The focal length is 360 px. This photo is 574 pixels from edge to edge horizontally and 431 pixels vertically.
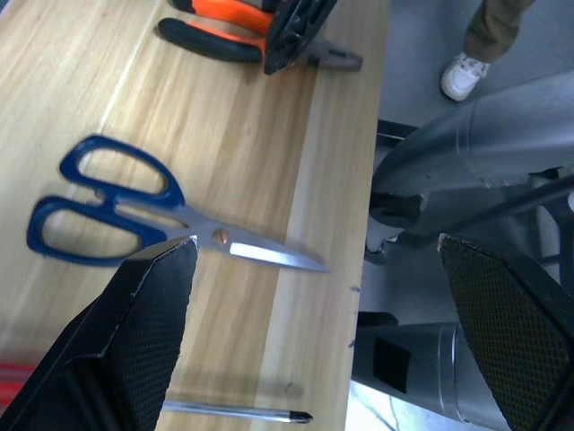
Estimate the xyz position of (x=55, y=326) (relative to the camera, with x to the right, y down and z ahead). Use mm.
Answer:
(-124, 57, 187)

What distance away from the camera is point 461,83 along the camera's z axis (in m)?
1.08

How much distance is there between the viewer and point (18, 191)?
8.26 inches

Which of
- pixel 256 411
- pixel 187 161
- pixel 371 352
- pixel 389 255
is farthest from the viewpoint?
pixel 389 255

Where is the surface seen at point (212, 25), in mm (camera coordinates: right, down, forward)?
(-59, -154, 277)

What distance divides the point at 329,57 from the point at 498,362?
0.25m

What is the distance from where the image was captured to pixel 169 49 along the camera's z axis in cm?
26.3

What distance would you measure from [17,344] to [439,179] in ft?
1.43

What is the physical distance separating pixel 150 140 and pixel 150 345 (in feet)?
0.63

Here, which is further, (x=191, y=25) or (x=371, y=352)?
(x=371, y=352)

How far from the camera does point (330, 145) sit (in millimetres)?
252

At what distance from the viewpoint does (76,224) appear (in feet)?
0.68

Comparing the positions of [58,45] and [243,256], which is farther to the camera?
[58,45]

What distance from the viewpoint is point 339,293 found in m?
0.22

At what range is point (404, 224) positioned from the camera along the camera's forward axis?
57.0 cm

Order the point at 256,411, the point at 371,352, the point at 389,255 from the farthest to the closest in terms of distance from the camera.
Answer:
the point at 389,255 → the point at 371,352 → the point at 256,411

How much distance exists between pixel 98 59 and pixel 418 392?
36.8cm

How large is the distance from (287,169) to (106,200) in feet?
0.38

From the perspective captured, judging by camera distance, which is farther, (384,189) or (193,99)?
(384,189)

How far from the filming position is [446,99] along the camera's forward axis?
3.763 feet

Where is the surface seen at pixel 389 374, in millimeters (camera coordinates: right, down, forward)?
(98, 147, 332)

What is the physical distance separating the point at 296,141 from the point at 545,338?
0.678 ft

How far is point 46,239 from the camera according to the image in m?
0.20
